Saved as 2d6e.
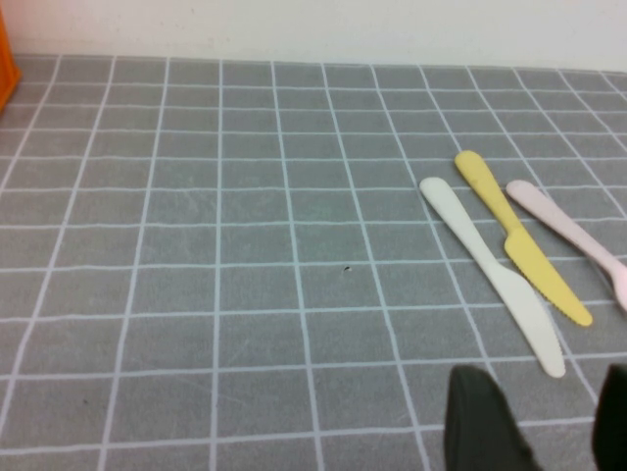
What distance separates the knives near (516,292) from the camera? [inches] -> 13.9 in
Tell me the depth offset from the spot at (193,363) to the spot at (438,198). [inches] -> 4.3 in
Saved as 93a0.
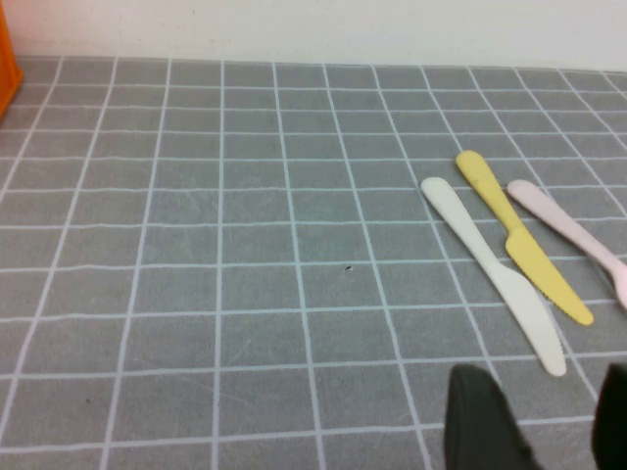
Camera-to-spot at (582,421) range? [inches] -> 11.7 in
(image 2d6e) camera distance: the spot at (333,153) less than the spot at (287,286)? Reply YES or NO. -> NO
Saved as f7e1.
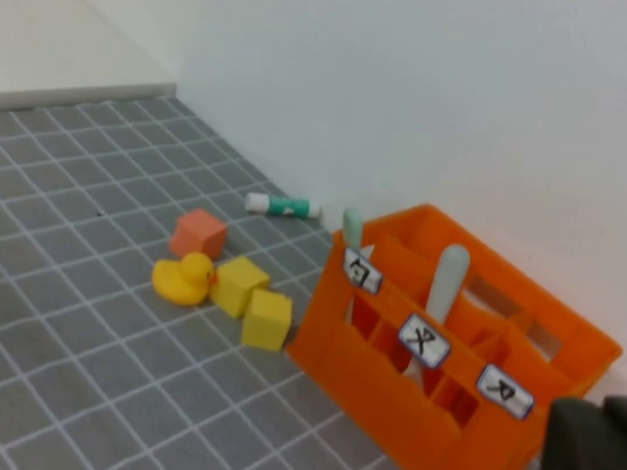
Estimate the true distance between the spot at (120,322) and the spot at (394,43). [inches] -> 14.3 in
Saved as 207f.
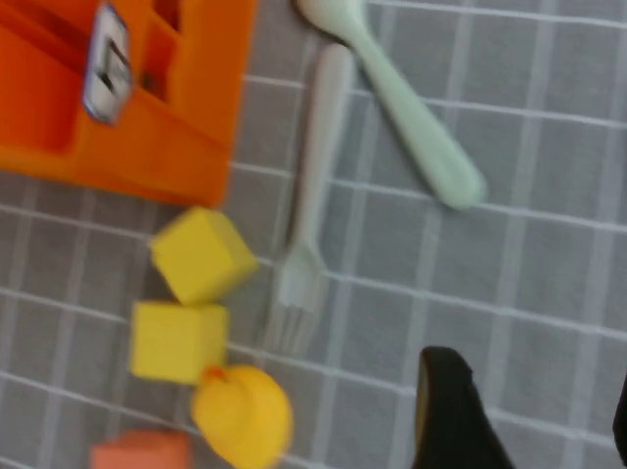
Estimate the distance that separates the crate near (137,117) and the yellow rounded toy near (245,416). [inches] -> 6.2 in
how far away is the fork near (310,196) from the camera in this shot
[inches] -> 12.7 in
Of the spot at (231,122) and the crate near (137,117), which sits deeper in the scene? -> The spot at (231,122)
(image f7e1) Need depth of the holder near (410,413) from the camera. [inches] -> 20.4 in
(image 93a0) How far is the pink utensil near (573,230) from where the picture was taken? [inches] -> 15.6 in
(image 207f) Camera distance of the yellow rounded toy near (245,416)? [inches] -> 11.8 in
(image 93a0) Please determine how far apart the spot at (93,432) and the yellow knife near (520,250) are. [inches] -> 10.7 in
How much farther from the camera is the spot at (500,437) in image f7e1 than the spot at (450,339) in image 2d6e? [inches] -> 5.5 in
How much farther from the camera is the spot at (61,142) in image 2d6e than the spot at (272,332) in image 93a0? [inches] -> 4.5 in
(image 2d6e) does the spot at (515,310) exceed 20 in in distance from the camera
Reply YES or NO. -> NO
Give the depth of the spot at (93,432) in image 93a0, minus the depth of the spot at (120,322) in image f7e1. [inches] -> -11.6 in
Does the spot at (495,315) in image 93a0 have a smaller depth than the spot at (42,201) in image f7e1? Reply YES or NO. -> YES
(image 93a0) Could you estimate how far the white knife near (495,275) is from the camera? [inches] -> 14.3 in
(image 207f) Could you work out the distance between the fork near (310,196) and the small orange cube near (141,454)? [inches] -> 6.4 in
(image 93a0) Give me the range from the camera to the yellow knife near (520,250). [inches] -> 15.1 in
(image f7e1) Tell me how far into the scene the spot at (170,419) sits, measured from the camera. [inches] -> 19.8 in
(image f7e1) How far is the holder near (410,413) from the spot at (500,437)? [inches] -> 2.8 in
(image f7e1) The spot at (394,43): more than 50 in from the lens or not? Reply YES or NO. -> NO
